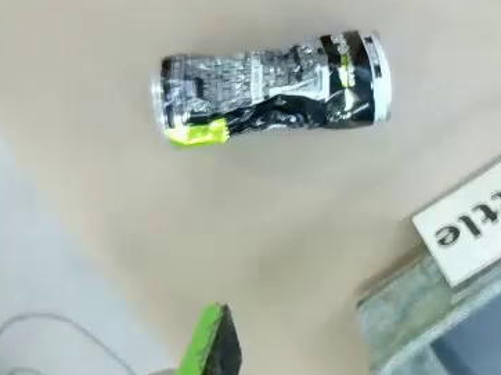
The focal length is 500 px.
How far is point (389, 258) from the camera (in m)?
0.34
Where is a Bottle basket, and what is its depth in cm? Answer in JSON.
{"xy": [411, 313], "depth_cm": 27.5}
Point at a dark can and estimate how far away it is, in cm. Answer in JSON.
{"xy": [273, 86], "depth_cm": 27.4}
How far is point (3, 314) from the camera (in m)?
1.35
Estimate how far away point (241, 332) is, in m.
0.35
